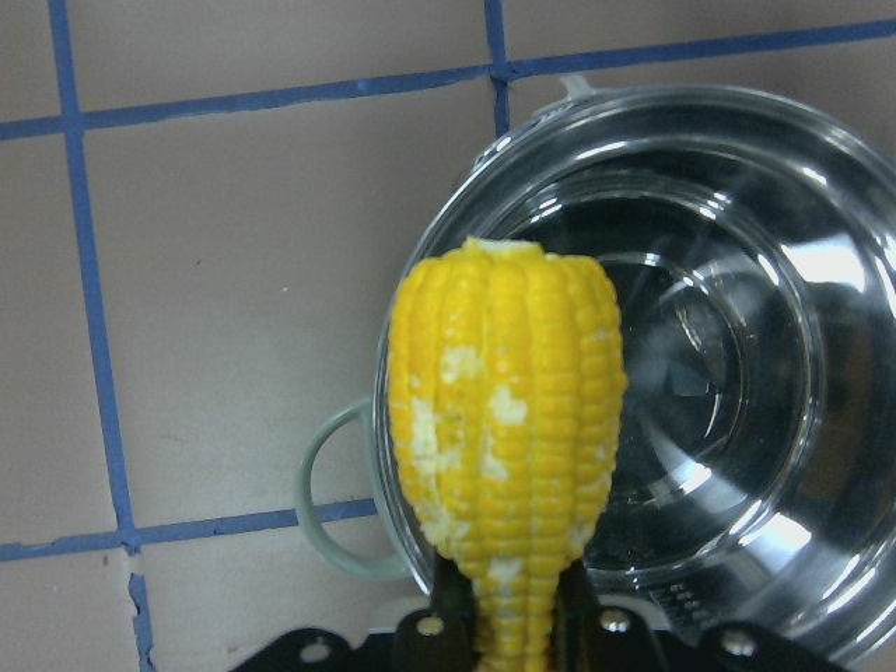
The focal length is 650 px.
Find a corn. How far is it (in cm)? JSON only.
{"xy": [508, 378], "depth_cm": 11.4}
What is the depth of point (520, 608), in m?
0.124
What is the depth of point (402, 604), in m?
0.124
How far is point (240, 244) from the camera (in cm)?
37.4
